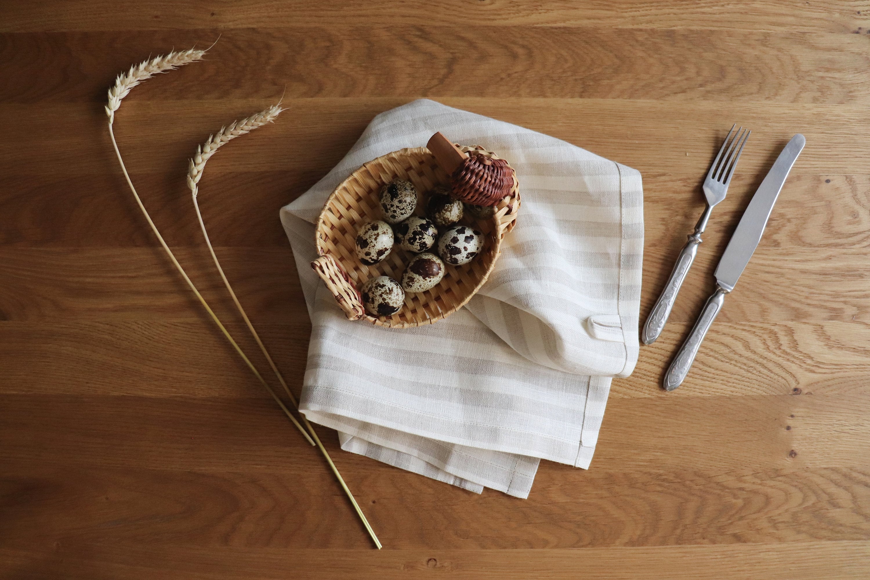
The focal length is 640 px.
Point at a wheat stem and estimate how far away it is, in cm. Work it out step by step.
Location: (194, 190)
Edge pixels: (211, 135), (378, 549)
Apparent size = √((378 − 211)² + (549 − 135)²) = 446 px
True size ≈ 36.4 cm
Distance = focal length × true size / apparent size = 640 × 36.4 / 446 = 52.2 cm
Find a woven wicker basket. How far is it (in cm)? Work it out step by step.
Location: (367, 209)
Edge pixels: (317, 242), (510, 230)
Apparent size = √((510 − 317)² + (242 − 230)²) = 193 px
True size ≈ 14.8 cm
Distance = focal length × true size / apparent size = 640 × 14.8 / 193 = 49.1 cm
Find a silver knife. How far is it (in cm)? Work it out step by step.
Location: (735, 257)
Edge pixels: (667, 389), (799, 134)
Apparent size = √((799 − 667)² + (389 − 134)²) = 287 px
True size ≈ 23.8 cm
Distance = focal length × true size / apparent size = 640 × 23.8 / 287 = 53.1 cm
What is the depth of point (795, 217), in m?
0.546
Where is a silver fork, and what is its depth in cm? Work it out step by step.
Location: (691, 246)
Edge pixels: (647, 343), (741, 128)
Apparent size = √((741 − 647)² + (343 − 128)²) = 235 px
True size ≈ 19.4 cm
Distance = focal length × true size / apparent size = 640 × 19.4 / 235 = 52.8 cm
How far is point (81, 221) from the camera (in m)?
0.542
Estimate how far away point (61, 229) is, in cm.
54.2
